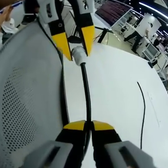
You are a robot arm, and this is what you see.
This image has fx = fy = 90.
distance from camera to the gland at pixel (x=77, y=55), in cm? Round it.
about 12 centimeters
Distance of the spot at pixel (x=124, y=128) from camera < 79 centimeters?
yes
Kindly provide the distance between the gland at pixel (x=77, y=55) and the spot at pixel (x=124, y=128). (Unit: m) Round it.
about 0.36 meters
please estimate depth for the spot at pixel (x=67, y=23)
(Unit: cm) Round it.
about 151 centimeters
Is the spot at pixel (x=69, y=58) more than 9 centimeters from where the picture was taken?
yes
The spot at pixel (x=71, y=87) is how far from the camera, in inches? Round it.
about 14 inches
